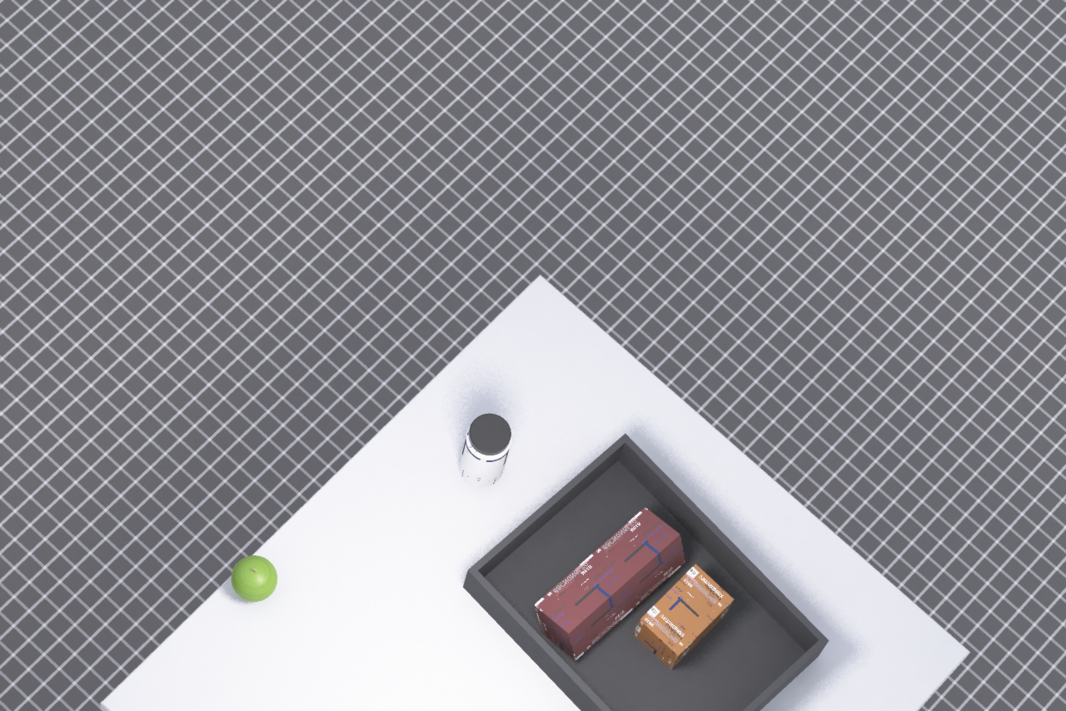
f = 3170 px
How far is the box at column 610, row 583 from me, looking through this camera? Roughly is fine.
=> About 14 feet from the camera.
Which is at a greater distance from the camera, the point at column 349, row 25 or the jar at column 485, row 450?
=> Looks like the point at column 349, row 25.
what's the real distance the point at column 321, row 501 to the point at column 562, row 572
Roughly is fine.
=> Roughly 1 foot in a straight line.
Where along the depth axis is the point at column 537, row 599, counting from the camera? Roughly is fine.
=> Estimated at 14 feet.
